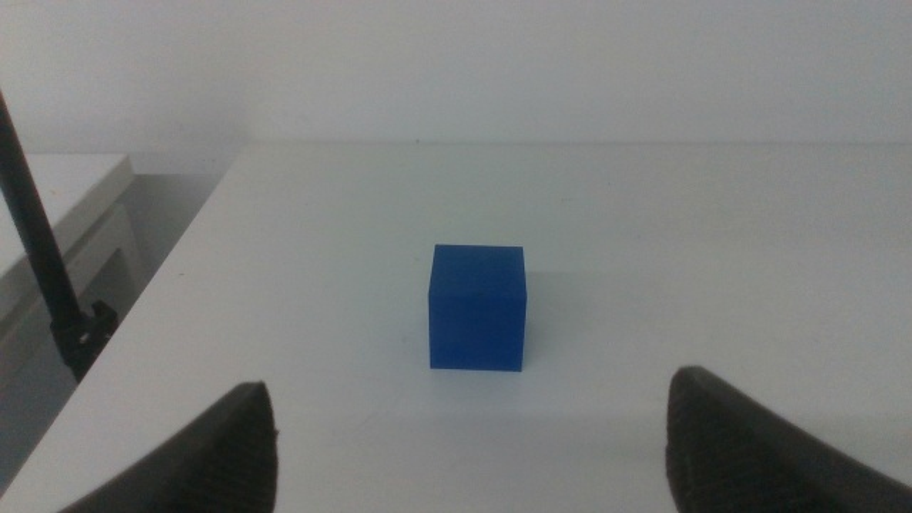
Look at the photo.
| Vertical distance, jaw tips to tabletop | 15 cm |
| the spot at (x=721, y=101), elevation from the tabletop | 4 cm |
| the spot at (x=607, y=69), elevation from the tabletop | 7 cm |
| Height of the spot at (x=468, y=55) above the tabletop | 8 cm |
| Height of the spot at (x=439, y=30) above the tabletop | 11 cm |
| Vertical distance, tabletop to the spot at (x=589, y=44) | 9 cm |
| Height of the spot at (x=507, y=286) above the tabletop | 5 cm |
